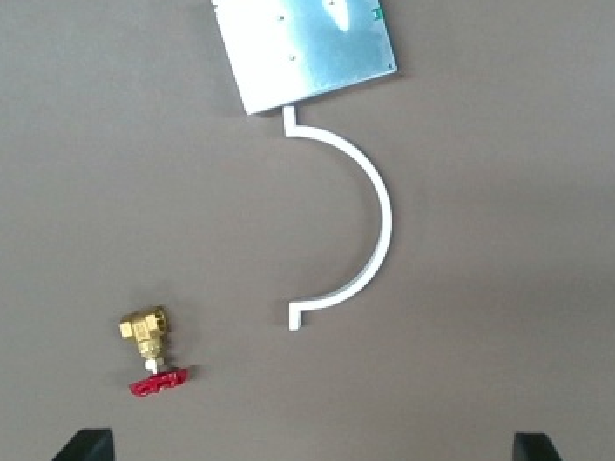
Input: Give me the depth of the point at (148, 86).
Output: About 60.2 cm.
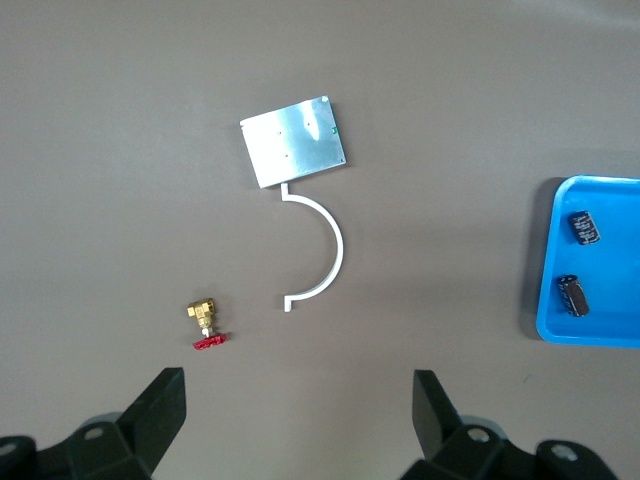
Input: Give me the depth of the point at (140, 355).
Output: About 63.7 cm.
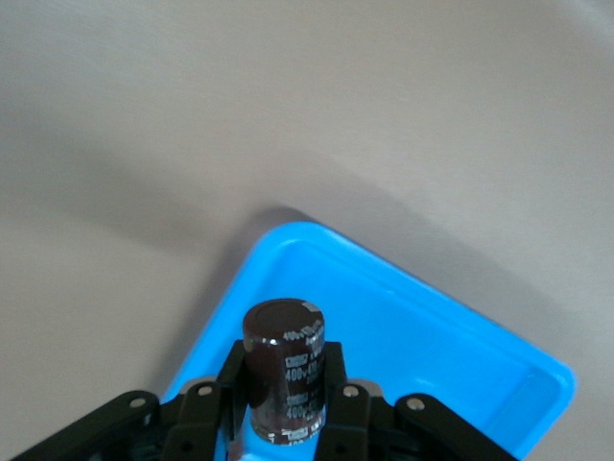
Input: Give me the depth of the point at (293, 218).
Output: About 28.3 cm.
